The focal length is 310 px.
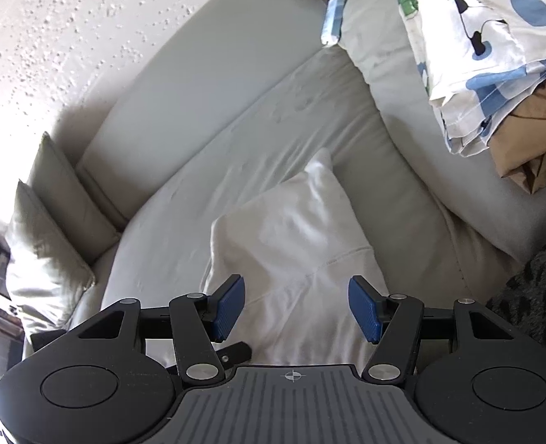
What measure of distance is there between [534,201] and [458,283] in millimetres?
84

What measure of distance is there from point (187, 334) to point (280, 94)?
54.1cm

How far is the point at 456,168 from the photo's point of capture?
22.1 centimetres

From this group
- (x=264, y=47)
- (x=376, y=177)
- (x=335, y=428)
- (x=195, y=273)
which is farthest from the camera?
(x=264, y=47)

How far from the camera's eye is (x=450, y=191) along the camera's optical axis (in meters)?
0.221

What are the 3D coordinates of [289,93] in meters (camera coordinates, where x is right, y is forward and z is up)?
(0.028, 0.516, 0.230)

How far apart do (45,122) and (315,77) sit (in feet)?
3.217

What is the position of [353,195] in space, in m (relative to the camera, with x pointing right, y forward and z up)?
(0.080, 0.298, 0.026)

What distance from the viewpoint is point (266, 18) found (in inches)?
20.36

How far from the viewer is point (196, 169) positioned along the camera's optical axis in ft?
2.124

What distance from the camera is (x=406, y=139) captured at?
0.280 metres

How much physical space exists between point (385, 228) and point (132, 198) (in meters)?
0.844

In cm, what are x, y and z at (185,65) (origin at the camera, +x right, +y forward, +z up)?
(-20.5, 61.6, 35.2)

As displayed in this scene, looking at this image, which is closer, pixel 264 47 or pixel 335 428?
pixel 335 428

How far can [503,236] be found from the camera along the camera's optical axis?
0.174 m

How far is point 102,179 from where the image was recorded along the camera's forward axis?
0.896 metres

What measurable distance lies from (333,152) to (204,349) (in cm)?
31.9

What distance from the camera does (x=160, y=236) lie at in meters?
0.609

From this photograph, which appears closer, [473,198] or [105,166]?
[473,198]

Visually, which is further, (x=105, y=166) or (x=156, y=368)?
(x=105, y=166)

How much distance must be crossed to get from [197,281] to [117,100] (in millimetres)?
697

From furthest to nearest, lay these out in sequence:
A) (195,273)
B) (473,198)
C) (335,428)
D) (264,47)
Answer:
(264,47)
(195,273)
(473,198)
(335,428)

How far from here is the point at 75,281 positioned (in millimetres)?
871
